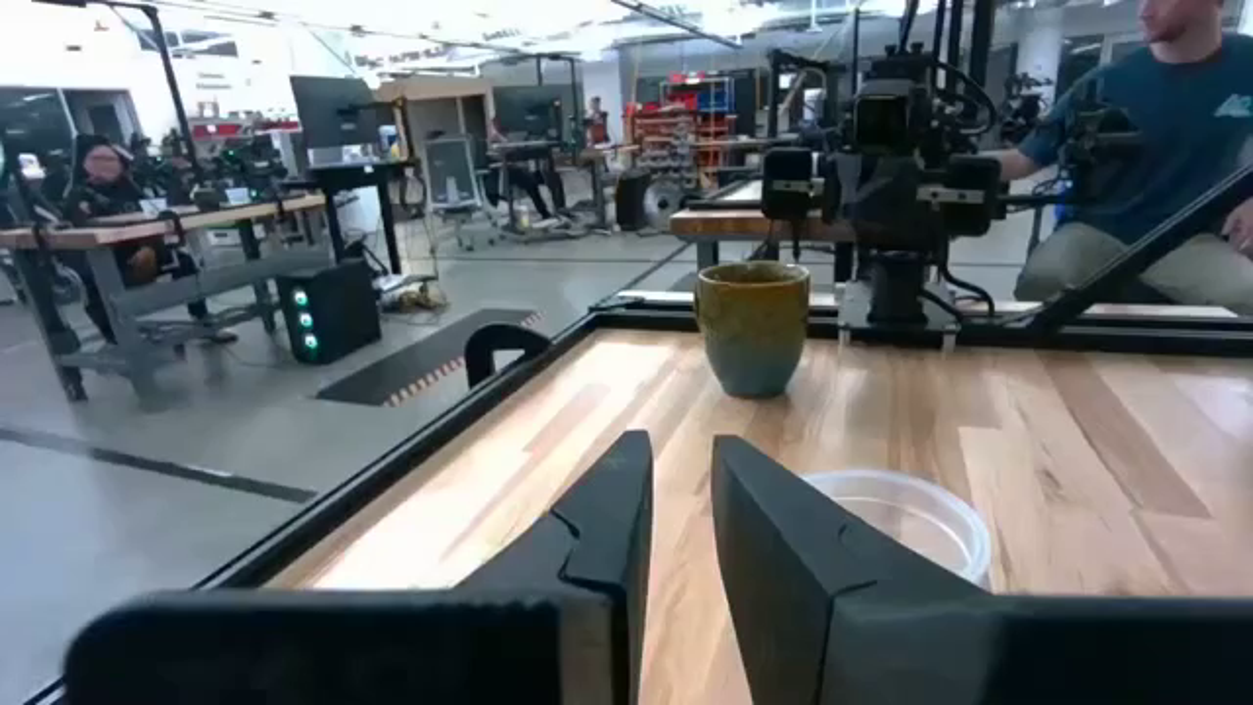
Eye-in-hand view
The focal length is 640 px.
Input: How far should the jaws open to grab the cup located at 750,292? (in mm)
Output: about 108 mm
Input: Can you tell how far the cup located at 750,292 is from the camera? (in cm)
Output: about 63.0 cm
